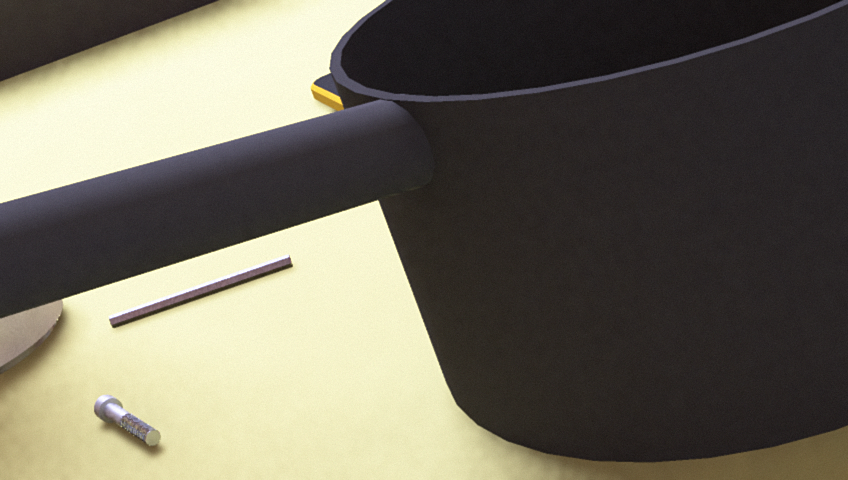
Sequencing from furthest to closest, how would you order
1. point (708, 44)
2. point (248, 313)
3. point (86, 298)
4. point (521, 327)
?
point (86, 298), point (248, 313), point (708, 44), point (521, 327)

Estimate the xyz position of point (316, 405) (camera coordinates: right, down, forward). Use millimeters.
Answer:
(-31, 47, 436)

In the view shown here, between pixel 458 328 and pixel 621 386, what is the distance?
0.155 feet

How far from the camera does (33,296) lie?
11.85 inches

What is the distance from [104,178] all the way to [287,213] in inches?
1.57

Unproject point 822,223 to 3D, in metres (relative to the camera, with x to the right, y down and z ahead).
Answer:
(0.085, -0.004, 0.328)

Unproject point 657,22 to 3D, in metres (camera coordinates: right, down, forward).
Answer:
(0.073, -0.068, 0.477)

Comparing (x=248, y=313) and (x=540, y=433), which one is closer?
(x=540, y=433)

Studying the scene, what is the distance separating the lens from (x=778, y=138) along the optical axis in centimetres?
31.9

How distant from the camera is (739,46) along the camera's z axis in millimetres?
310

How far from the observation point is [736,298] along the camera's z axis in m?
0.33

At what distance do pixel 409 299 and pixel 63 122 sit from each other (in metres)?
0.41

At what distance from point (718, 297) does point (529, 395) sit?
5.7cm

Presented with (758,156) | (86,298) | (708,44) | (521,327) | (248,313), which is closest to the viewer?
(758,156)

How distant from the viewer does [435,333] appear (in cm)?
39.7

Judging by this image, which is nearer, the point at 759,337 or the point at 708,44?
the point at 759,337

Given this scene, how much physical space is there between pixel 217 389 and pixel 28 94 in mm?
513

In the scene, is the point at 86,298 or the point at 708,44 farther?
the point at 86,298

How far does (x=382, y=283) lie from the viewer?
50.2cm

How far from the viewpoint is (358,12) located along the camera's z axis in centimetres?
86.3

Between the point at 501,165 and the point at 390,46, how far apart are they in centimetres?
11.1

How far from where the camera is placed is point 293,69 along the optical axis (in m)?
0.79

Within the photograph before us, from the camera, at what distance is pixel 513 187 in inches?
13.24
